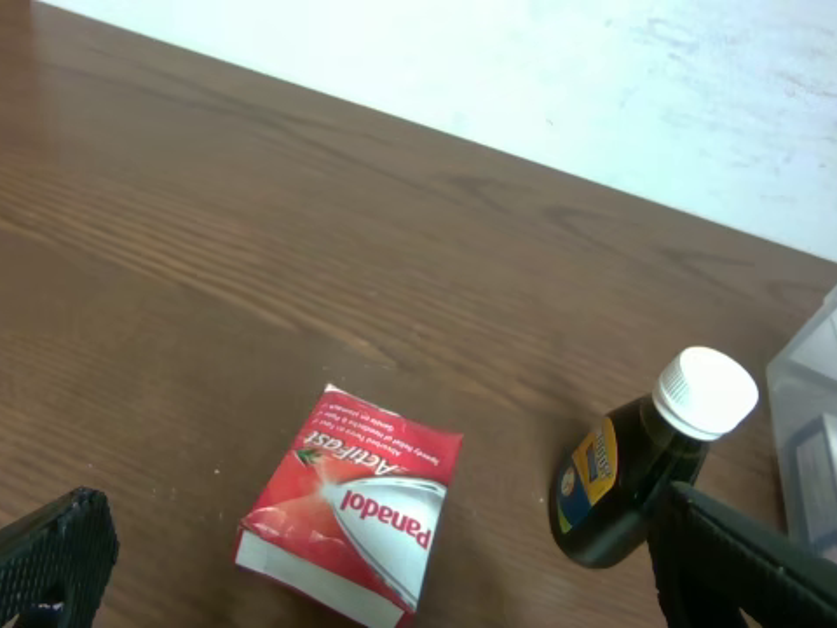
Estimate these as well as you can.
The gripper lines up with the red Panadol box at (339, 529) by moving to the left.
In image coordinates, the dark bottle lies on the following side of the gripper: right.
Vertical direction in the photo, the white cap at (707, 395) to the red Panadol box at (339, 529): down.
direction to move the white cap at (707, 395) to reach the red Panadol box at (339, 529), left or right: left
